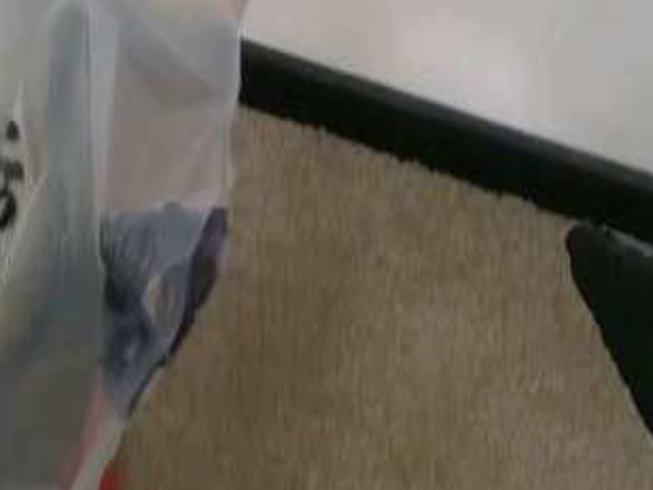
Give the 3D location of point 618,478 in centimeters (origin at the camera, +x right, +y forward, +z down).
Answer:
(19.0, 49.5, 11.6)

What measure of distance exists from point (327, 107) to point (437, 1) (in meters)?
0.12

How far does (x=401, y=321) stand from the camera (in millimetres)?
531

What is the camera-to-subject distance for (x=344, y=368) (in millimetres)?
510

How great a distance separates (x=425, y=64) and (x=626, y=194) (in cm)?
16.4

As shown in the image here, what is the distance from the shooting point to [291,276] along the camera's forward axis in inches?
21.06

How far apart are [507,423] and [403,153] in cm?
18.3

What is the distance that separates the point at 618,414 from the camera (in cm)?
51.3

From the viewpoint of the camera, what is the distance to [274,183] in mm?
566

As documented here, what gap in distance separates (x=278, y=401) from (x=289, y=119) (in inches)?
7.69

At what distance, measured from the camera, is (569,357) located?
52.9cm

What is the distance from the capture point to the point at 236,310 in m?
0.52

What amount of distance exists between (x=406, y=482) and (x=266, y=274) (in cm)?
15.2

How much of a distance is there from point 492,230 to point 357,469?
0.614 feet

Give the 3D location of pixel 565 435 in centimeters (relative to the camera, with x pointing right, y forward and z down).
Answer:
(15.9, 50.4, 9.8)

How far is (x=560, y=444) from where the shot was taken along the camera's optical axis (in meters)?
0.50

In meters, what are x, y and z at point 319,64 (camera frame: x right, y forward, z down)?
(-0.009, 0.574, -0.112)

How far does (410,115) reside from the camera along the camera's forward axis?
565 mm
